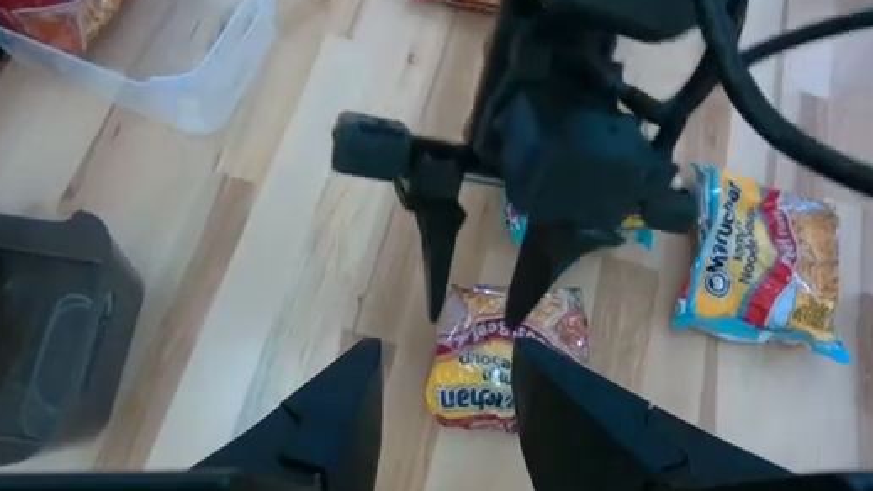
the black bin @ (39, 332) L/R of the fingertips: left
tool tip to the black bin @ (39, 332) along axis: 9.0 inches
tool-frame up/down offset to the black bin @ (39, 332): down: 4.2 inches
